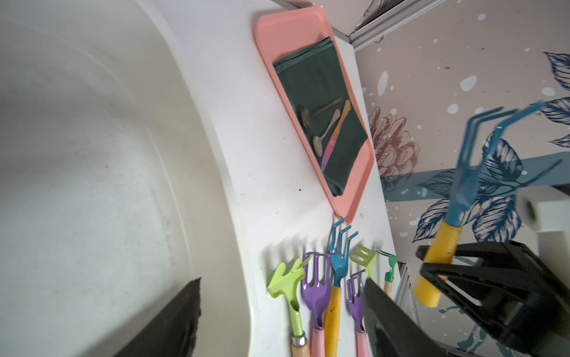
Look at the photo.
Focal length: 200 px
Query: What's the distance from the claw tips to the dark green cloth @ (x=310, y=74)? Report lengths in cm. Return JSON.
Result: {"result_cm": 37}
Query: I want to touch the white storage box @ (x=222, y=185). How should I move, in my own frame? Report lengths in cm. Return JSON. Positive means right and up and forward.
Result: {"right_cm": -4, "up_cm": 2, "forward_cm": 6}
